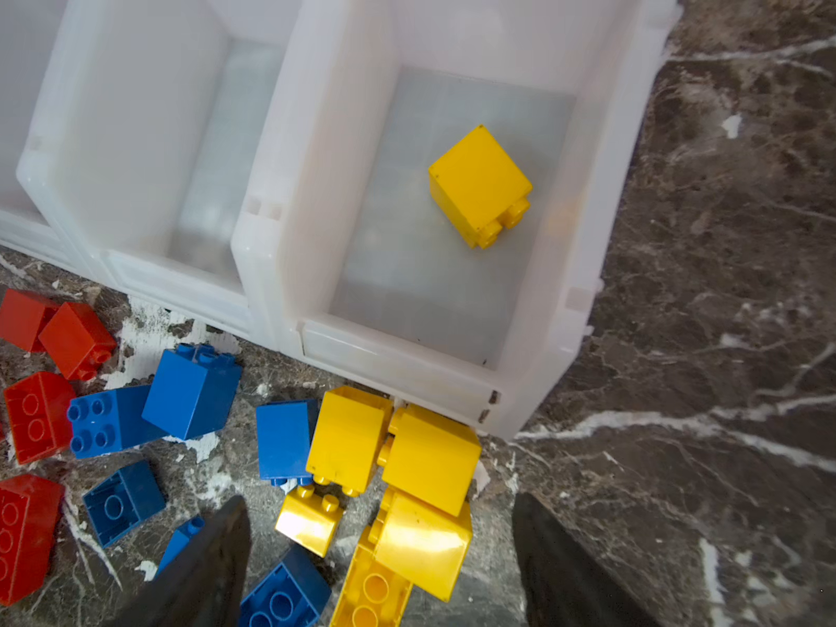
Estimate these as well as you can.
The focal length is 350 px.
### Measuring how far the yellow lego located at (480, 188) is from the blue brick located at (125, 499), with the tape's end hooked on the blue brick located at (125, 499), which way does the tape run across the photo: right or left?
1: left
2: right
2

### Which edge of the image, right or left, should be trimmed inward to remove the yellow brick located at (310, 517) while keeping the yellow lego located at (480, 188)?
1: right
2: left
2

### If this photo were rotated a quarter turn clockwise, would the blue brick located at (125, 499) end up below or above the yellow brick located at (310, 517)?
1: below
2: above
2

